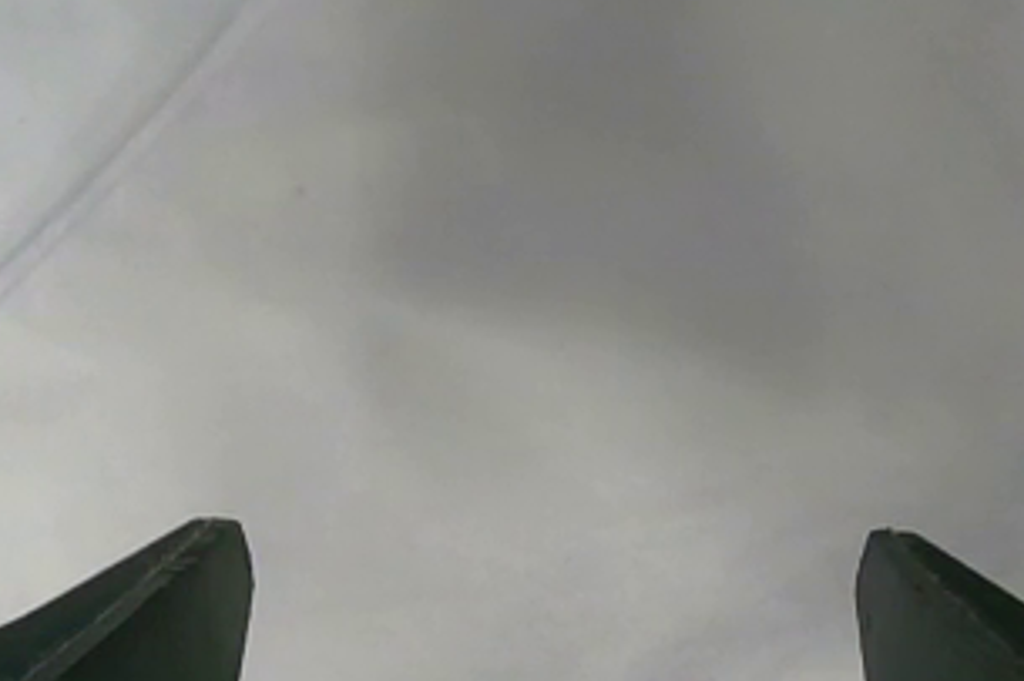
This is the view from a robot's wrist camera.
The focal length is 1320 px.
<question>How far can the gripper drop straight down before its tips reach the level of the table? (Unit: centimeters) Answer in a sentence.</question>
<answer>The drop is 3.9 centimetres.</answer>
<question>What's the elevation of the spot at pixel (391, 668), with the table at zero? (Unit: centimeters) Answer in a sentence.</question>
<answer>Its height is 0.0 centimetres.</answer>
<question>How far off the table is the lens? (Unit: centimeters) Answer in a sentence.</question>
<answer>The camera is at 15.2 centimetres.</answer>
